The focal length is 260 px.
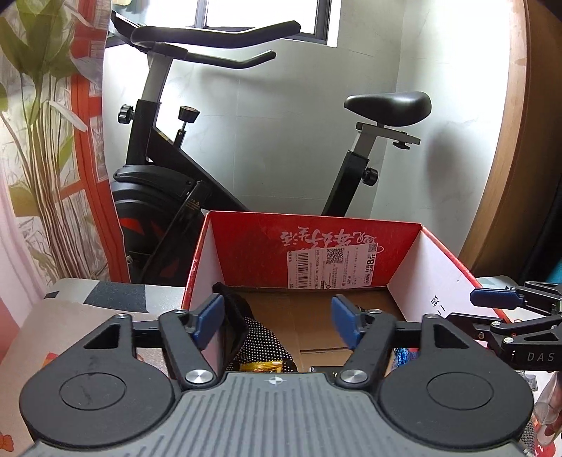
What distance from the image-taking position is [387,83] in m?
0.823

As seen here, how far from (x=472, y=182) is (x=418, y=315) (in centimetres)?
44.4

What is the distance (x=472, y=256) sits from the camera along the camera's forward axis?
51.6cm

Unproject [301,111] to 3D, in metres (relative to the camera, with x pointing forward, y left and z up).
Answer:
(0.866, -0.087, 0.452)

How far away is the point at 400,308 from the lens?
350mm

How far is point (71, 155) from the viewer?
0.359m

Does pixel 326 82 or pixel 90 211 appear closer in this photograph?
pixel 90 211

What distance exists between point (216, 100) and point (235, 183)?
32.3 centimetres

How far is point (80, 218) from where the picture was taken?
1.337 feet

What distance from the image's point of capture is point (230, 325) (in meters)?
0.288

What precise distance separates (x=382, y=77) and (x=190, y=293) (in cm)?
101.4

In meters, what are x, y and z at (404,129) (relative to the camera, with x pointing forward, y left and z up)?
(0.817, -0.460, 0.389)

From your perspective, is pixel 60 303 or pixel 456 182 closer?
pixel 60 303

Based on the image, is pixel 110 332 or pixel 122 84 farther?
pixel 122 84

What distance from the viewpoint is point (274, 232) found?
1.088 ft

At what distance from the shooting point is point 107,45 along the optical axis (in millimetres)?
619

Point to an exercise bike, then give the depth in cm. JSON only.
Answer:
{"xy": [197, 176], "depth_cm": 66.6}

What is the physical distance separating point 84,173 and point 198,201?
1.037 ft
